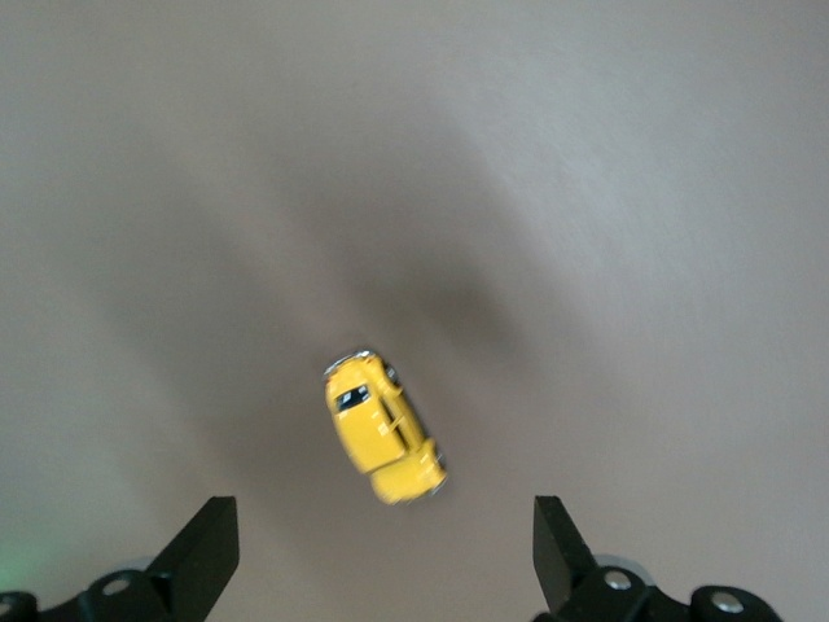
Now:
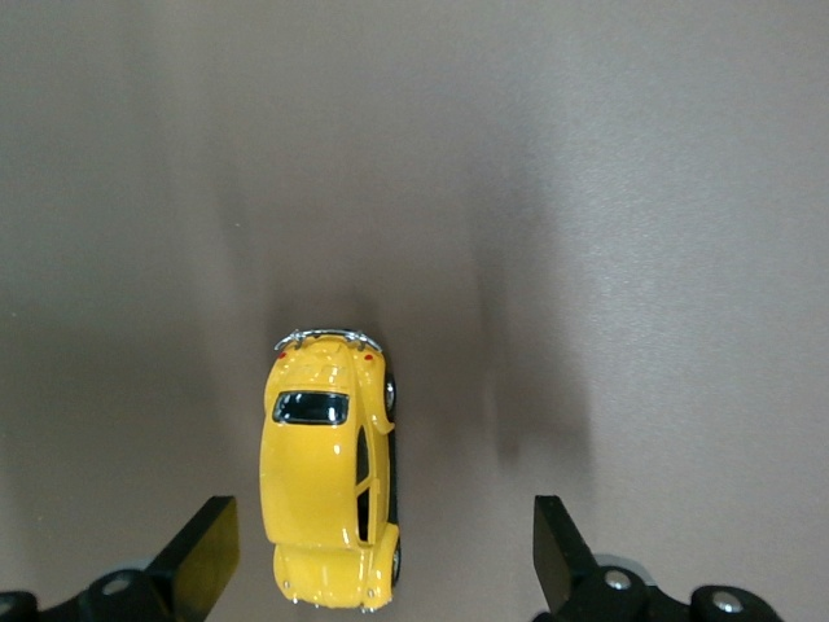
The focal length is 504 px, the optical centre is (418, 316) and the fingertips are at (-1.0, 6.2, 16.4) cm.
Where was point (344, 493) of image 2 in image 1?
[385, 432]
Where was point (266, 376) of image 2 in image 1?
[324, 396]
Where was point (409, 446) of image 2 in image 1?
[416, 395]
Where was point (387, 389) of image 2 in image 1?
[389, 371]
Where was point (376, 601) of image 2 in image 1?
[436, 483]
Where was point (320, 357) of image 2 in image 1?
[345, 372]
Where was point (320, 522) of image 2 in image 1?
[381, 451]
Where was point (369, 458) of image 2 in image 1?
[393, 409]
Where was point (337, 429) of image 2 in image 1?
[367, 403]
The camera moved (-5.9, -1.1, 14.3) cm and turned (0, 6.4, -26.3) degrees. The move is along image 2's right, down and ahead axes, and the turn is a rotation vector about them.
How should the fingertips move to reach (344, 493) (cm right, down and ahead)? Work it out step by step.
In image 1: (385, 432)
Lens distortion: small
Corrected for the turn = (385, 432) rotated by (0, -6.4, 26.3) degrees = (280, 394)
Shift in y = 394 - 493 = -99 px
Pixels from centre = 394 - 316 = 78 px
Depth = (focal length * move down - pixels from centre * move ahead) / shift = (504 * (-1.1) - 78 * 14.3) / (-99) = (-554.4 - 1115.4) / (-99) = -1669.8 / (-99) = 16.9 cm
Right of the camera = (x - centre x) * depth / focal length = (344 - 418) * 16.9 / 504 = -2.5 cm
Down from the camera = (y - centre y) * depth / focal length = (493 - 316) * 16.9 / 504 = 5.9 cm
Offset = (right, down, depth) - fingertips = (-2.5, 5.9, 16.9) - (-1.0, 6.2, 16.4) = (-1.5, -0.3, 0.5) cm
Between the fingers? yes
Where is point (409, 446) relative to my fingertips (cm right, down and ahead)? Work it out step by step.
In image 1: (416, 395)
Lens distortion: small
Corrected for the turn = (416, 395) rotated by (0, -6.4, 26.3) degrees = (326, 374)
Shift in x = 326 - 409 = -83 px
Pixels from centre = 326 - 418 = -92 px
Depth = (focal length * move right - pixels from centre * move ahead) / shift = (504 * (-5.9) - (-92) * 14.3) / (-83) = (-2973.6 - (-1315.6)) / (-83) = -1658 / (-83) = 20.0 cm
Right of the camera = (x - centre x) * depth / focal length = (409 - 418) * 20.0 / 504 = -0.4 cm
Down from the camera = (y - centre y) * depth / focal length = (446 - 316) * 20.0 / 504 = 5.2 cm
Offset = (right, down, depth) - fingertips = (-0.4, 5.2, 20.0) - (-1.0, 6.2, 16.4) = (0.6, -1.0, 3.6) cm
Between the fingers? no
